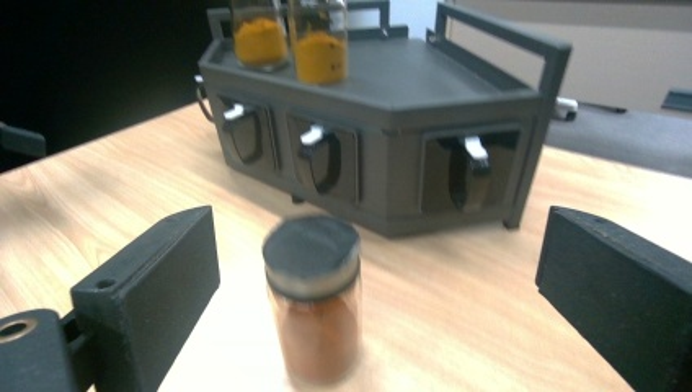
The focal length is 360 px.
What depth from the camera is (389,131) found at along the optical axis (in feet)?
0.923

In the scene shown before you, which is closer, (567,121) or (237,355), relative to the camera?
(237,355)

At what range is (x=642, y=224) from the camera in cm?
36.0

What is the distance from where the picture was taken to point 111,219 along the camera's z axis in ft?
1.300

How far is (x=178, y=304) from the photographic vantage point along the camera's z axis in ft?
0.252

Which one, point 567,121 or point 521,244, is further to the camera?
point 567,121

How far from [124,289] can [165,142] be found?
579 millimetres

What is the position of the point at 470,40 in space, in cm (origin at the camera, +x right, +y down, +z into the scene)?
(55.4, -69.1, 156.2)

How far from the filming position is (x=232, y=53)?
496 mm

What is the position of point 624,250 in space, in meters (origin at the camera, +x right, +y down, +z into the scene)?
(0.057, 0.011, 0.072)

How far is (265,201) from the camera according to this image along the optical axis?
0.414 m

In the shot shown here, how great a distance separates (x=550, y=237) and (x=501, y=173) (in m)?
0.241

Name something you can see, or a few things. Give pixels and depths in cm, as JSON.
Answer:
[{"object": "jar", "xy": [314, 301], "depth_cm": 19.2}]

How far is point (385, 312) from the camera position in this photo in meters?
0.286

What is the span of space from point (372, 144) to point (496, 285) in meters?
0.161

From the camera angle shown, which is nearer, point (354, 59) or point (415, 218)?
point (415, 218)

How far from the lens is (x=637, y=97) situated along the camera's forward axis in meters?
1.354

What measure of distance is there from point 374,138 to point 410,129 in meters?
0.030
